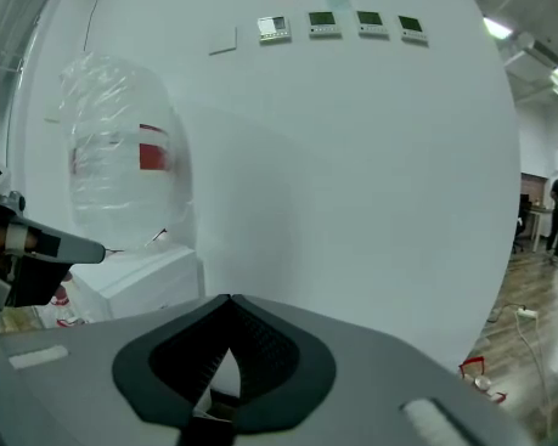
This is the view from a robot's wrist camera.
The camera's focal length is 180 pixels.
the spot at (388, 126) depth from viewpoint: 37.8 cm
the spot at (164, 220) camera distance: 38.5 cm
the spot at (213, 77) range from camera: 38.8 cm
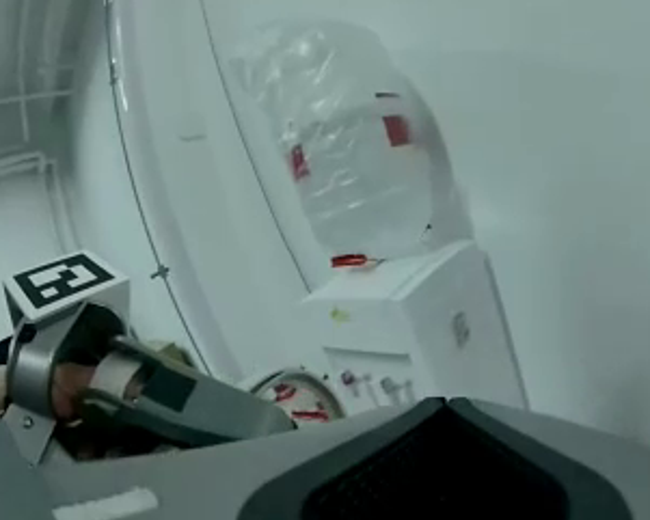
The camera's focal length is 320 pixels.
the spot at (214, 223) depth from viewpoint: 121.4 cm
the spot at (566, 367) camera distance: 57.4 cm
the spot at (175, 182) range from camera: 116.0 cm
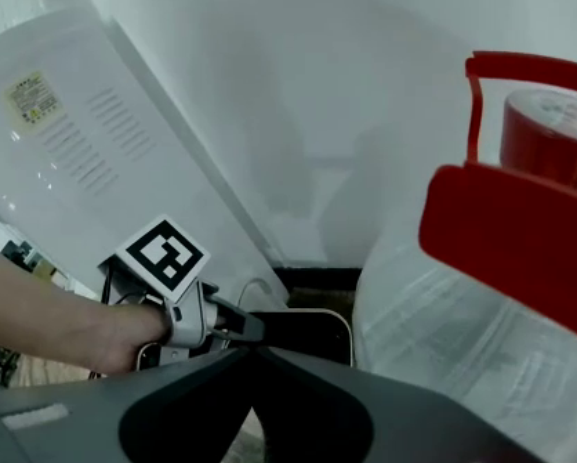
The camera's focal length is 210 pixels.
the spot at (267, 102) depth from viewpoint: 27.4 cm
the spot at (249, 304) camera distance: 47.2 cm
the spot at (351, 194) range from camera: 35.1 cm
